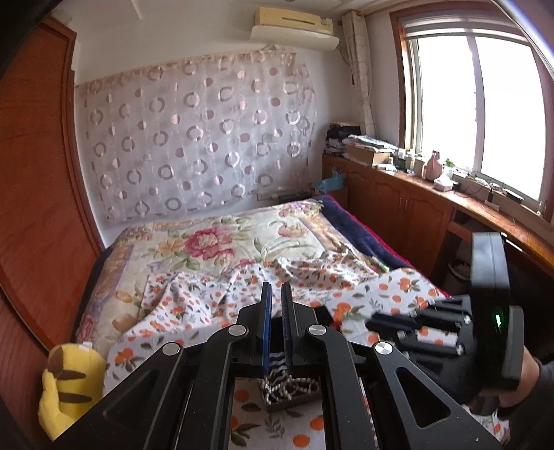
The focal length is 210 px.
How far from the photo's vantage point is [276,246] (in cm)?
103.9

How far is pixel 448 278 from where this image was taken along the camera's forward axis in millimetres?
1209

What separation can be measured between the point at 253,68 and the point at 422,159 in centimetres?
168.0

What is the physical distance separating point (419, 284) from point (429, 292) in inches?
1.31

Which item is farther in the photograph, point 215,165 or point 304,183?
point 304,183

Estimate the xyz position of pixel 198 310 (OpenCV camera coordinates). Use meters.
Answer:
(-0.252, 0.244, 0.630)

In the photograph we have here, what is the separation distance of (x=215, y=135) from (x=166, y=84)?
2.322 feet

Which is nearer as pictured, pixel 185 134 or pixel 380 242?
pixel 380 242

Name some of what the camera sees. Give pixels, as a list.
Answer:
- window (478, 103)
- yellow plush toy (69, 381)

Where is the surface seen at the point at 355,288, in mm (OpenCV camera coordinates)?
(162, 108, 409)

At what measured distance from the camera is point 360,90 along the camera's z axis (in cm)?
162.0

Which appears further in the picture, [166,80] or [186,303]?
[166,80]

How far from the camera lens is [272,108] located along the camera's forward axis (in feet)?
5.766

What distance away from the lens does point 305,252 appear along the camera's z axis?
0.990 meters

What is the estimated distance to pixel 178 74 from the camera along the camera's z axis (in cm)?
132.6

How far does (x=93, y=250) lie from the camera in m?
0.882

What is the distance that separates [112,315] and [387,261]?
1178mm

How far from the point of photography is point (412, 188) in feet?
4.032
